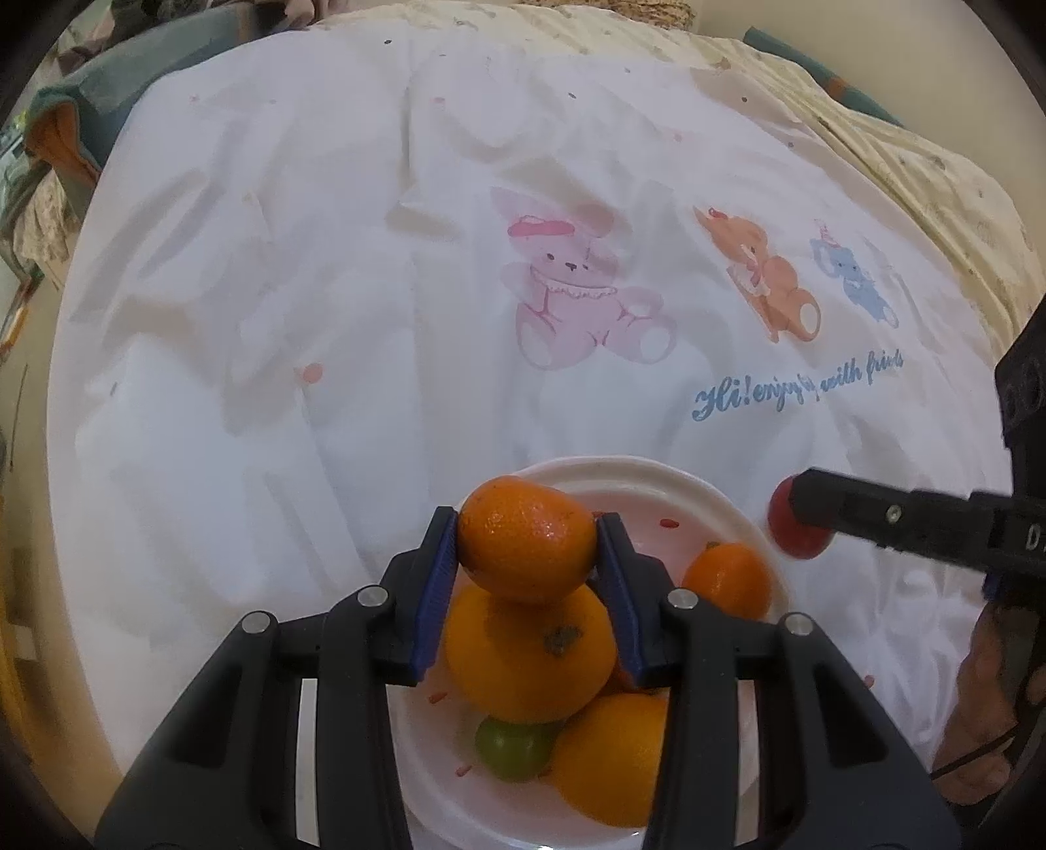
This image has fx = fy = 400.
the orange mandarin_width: 4 cm
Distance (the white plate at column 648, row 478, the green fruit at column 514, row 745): 13 cm
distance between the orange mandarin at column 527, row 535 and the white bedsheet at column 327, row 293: 17 cm
